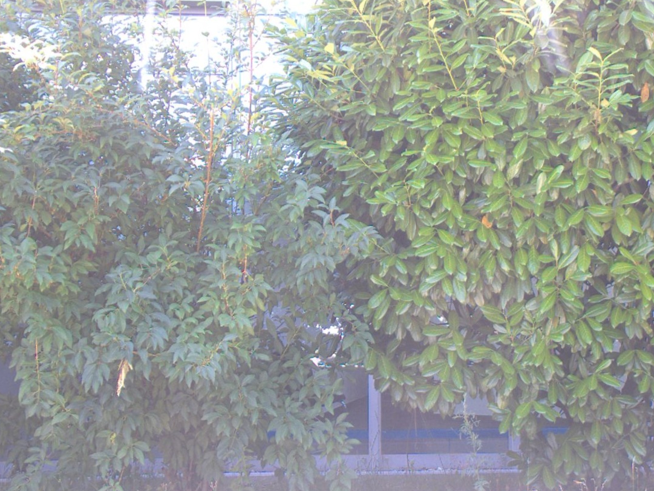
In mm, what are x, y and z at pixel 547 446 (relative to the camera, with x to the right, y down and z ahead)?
(1140, 993, 4990)

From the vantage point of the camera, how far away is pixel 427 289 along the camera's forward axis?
4.37 metres

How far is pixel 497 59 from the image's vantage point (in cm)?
411

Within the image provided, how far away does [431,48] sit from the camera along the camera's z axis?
4149 millimetres

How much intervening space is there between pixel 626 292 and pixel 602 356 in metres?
0.33

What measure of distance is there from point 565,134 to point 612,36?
0.47 meters

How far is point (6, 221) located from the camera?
383 cm

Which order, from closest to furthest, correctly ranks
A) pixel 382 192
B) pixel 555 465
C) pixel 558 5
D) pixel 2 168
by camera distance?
pixel 2 168 → pixel 558 5 → pixel 382 192 → pixel 555 465

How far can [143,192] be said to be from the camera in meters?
4.48

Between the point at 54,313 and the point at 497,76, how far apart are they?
2.06m

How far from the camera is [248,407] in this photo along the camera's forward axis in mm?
3960

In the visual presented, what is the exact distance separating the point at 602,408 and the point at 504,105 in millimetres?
1470

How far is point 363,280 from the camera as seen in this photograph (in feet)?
15.7

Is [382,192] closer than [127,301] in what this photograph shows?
No

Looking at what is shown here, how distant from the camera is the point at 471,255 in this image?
14.1 ft

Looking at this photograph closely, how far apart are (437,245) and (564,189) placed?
59 cm

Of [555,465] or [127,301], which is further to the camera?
[555,465]

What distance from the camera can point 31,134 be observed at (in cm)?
384

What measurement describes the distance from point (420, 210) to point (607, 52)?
3.34 feet

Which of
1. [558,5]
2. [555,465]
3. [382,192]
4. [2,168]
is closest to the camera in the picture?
[2,168]

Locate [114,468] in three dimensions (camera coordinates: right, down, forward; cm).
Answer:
(-85, 85, 398)

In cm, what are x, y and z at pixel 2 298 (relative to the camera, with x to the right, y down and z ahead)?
(-142, 22, 439)
